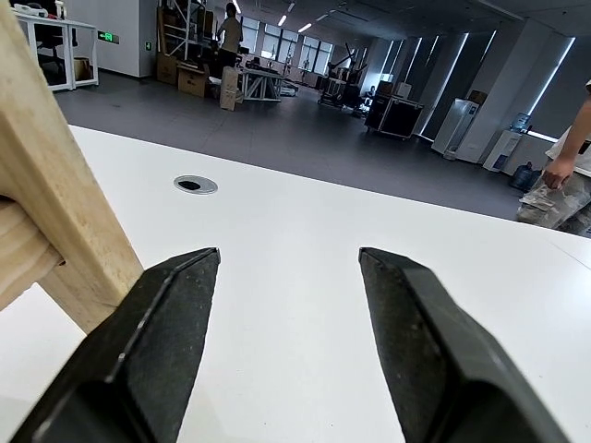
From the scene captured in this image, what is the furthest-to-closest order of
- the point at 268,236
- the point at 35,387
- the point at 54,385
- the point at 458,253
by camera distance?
the point at 458,253 → the point at 268,236 → the point at 35,387 → the point at 54,385

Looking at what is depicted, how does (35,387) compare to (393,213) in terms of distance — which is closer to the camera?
(35,387)

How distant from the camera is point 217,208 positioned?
352mm

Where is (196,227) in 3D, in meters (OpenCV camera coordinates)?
(-0.104, -0.013, 0.307)

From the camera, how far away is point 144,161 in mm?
410

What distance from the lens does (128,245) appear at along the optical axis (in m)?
0.103

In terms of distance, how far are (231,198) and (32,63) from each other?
1.045 ft

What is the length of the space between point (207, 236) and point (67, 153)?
0.735 ft

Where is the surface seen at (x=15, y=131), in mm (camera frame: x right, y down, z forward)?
(-61, -24, 61)

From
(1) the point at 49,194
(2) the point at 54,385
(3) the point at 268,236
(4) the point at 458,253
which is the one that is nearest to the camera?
(2) the point at 54,385

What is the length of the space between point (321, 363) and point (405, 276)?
0.514ft

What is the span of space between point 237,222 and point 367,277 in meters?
0.259

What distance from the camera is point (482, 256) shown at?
427 millimetres

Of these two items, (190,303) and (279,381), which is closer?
(190,303)

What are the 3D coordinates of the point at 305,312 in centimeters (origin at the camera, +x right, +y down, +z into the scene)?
(1.2, 6.3, 24.2)

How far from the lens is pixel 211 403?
0.162 m

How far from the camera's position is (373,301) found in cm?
8.8

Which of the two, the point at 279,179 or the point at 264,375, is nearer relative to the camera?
the point at 264,375

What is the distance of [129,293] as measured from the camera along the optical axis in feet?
0.217

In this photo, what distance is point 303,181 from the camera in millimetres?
502

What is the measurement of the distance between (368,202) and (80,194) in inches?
18.22

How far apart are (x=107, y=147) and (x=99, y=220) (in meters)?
0.409

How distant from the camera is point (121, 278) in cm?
9.8
